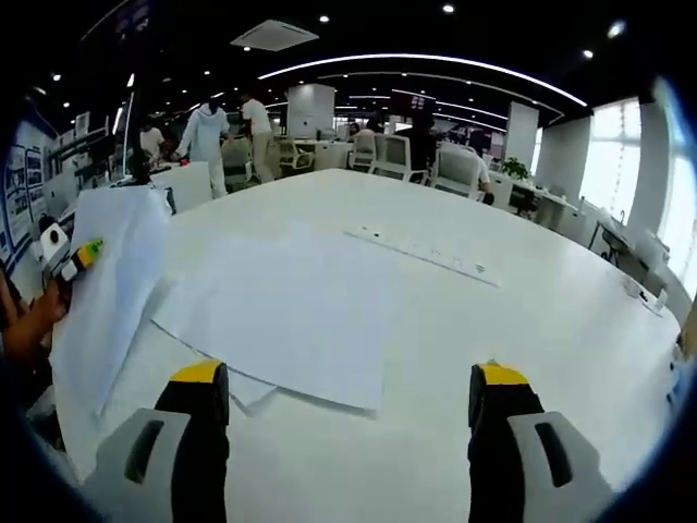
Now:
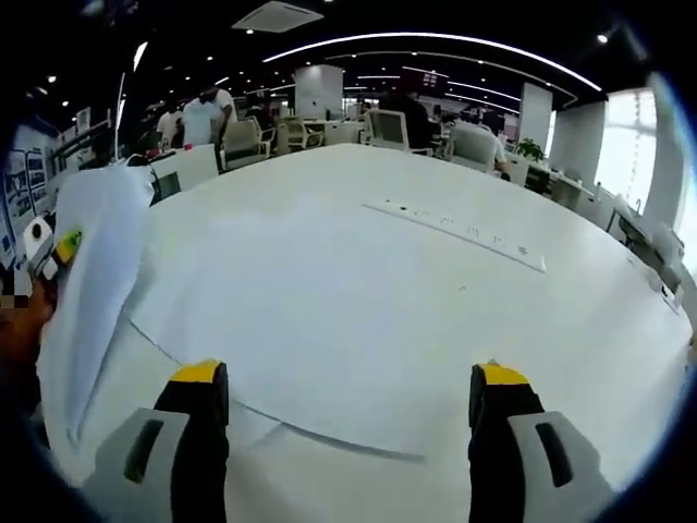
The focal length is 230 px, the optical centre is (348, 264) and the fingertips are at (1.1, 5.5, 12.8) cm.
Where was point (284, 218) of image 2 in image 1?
[282, 241]
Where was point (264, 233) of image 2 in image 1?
[266, 253]
